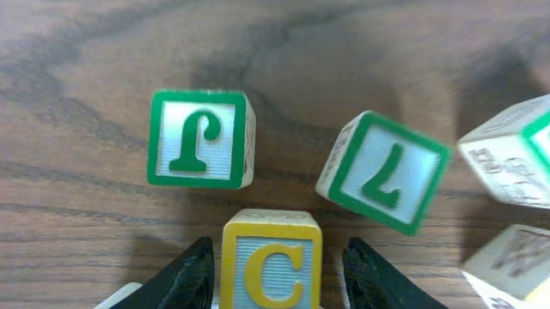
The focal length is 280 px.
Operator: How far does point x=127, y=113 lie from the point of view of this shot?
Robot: 118 mm
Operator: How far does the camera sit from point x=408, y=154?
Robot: 84 mm
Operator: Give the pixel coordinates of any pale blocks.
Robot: x=507, y=159
